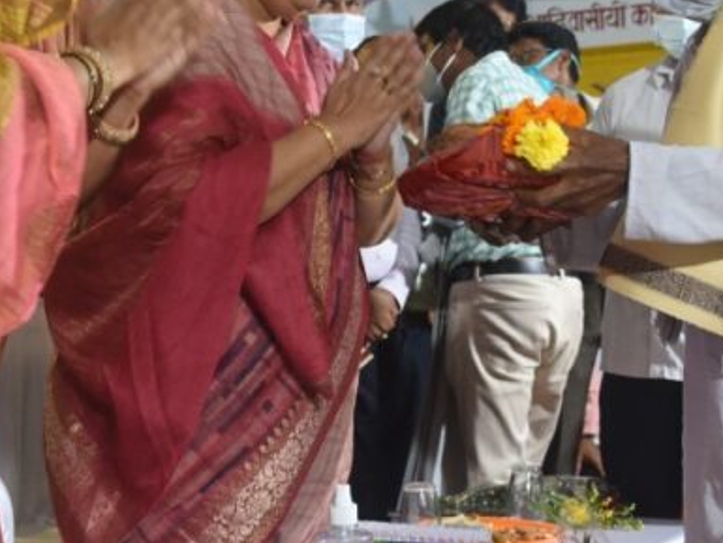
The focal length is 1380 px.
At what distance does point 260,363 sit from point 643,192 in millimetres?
595

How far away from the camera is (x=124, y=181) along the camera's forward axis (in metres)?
1.95

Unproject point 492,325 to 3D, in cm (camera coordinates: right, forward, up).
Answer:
(40, 441, -17)

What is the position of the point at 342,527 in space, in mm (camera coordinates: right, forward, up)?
(-30, 2071, -379)

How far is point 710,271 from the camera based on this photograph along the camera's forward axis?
207 cm

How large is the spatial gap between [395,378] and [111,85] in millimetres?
3259

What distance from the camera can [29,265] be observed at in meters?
1.41

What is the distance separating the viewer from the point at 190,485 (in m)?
1.90

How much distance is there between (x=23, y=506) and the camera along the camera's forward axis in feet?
9.74

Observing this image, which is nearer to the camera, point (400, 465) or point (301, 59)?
point (301, 59)

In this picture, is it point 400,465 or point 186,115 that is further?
point 400,465

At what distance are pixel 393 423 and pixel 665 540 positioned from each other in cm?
254

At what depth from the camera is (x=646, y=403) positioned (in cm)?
247

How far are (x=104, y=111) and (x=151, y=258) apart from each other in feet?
0.97

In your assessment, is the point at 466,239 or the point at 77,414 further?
the point at 466,239

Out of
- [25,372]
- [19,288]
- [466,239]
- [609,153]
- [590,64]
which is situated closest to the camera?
[19,288]

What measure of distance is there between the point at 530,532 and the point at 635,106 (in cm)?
73

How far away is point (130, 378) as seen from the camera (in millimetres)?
1866

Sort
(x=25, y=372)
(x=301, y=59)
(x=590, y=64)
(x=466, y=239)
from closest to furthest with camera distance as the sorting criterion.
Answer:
(x=301, y=59)
(x=25, y=372)
(x=466, y=239)
(x=590, y=64)

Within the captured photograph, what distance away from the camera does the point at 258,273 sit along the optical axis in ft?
6.53

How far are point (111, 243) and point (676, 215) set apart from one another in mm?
798

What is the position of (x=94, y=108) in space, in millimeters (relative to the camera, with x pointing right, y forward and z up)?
(-318, 1619, 195)

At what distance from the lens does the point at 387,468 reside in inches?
191
